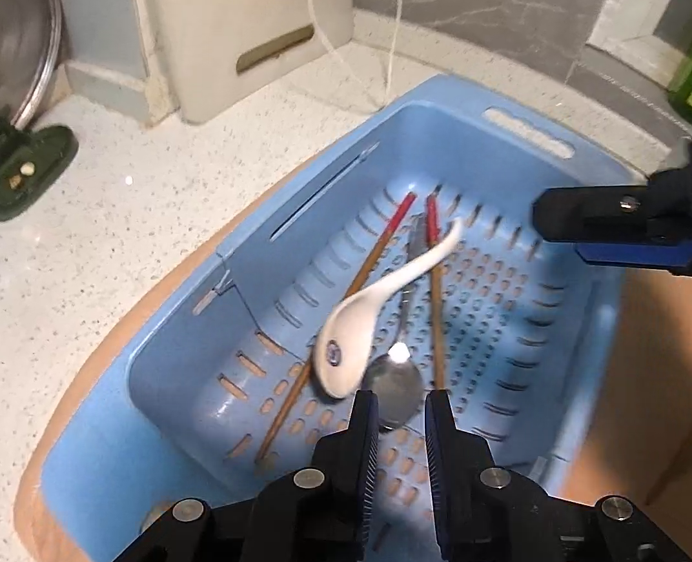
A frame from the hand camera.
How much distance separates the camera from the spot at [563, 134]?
25.9 cm
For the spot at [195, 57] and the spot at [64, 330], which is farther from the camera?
the spot at [195, 57]
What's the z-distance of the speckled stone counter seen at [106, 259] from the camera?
27.2 cm
